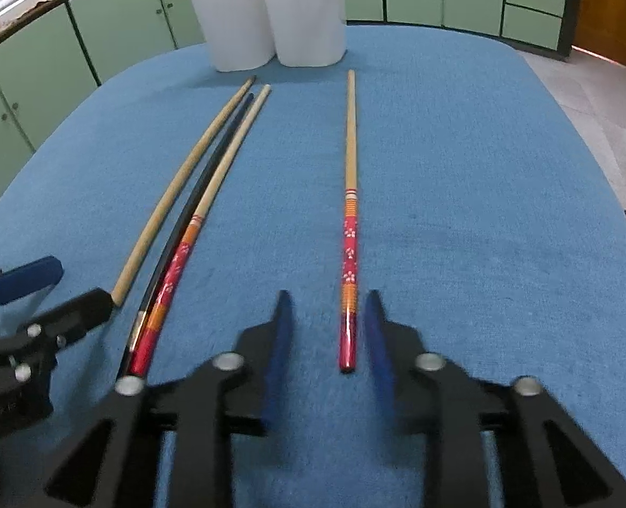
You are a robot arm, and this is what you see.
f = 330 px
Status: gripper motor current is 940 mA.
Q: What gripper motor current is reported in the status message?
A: 940 mA
Q: Which object lies further away from the lens, the white holder at x=274, y=11 or pixel x=402, y=459? Reply in plain English.
A: Given the white holder at x=274, y=11 and pixel x=402, y=459, the farther one from the lens is the white holder at x=274, y=11.
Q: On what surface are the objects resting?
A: A table with a blue cloth covering
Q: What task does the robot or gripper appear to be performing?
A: It appears to be picking up or sorting chopsticks.
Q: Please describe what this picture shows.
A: Black gripper jaws are positioned around a red-patterned chopstick on a blue surface, with three more sticks to the left, two white containers behind and green cabinets in the background.
Q: distance from camera to the cloth at x=487, y=219? Use mm. Reply in plain English.
A: The distance from the camera to the cloth at x=487, y=219 is 147 mm.
